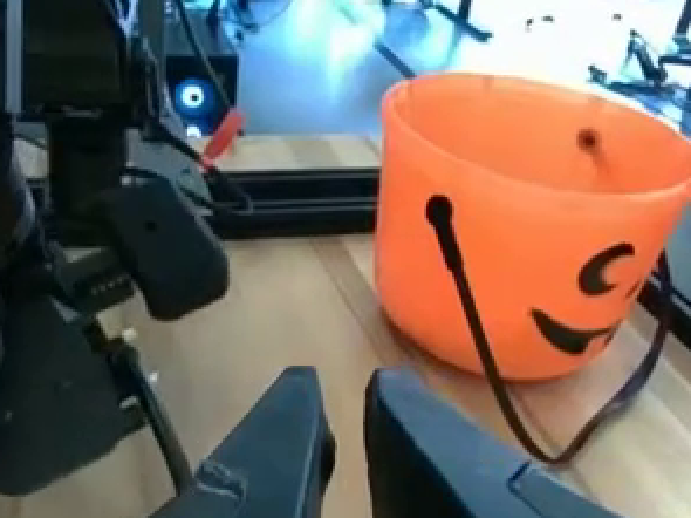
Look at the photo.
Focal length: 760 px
- Is it the case that pixel (127,216) lies farther from the camera than pixel (188,364)?
- No.
- Give me the range from the camera to pixel (668,418). Report lengths in inches.
- Roughly 17.3 in.
- Pixel (197,409) and pixel (219,106): which one is nearer to the camera?
- The nearer one is pixel (197,409).
- Say the depth of pixel (549,348). Report lengths in inches.
- Estimated at 16.3 in.
- What's the z-distance of pixel (45,64) from the camera, in inches?
- Approximately 17.1 in.
- Using depth, how far is pixel (219,106) from pixel (197,409), in inches?
- Roughly 70.5 in in a straight line.
- What is the Euclidean distance between pixel (188,364) and pixel (549,348), in inches?
- Just about 7.8 in.
